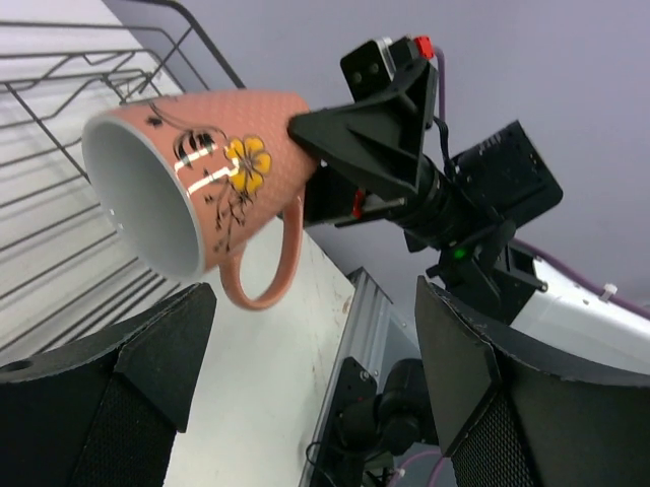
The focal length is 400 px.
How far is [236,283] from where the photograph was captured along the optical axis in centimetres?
20.1

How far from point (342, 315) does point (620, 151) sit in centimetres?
45.2

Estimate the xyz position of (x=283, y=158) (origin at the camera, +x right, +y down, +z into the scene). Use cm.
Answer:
(-2.3, -4.2, 18.8)

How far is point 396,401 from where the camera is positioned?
16.31 inches

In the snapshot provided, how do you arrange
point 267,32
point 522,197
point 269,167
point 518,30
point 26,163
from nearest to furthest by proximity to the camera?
point 269,167 → point 522,197 → point 26,163 → point 518,30 → point 267,32

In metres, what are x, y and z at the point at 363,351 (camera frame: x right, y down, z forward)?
(0.050, 0.165, 0.621)

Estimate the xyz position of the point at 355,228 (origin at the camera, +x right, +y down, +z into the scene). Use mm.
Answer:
(43, -32, 698)

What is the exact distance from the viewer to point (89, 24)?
0.477m

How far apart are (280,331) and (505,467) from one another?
44.4cm

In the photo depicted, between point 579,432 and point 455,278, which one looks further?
point 455,278

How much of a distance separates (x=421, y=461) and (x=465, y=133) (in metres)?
0.495

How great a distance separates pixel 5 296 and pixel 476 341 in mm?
346

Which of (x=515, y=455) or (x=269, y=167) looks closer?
(x=515, y=455)

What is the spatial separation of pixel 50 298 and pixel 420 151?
0.310 meters

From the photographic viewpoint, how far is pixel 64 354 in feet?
0.270

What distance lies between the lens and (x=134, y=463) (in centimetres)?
9.6

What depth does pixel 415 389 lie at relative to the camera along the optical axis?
42.3cm

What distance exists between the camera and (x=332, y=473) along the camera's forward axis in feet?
1.478

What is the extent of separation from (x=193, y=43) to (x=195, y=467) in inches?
22.02

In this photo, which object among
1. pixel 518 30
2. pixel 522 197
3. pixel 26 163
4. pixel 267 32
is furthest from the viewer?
pixel 267 32

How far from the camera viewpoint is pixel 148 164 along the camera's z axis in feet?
0.604

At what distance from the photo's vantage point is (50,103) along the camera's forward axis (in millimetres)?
394

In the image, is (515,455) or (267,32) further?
(267,32)
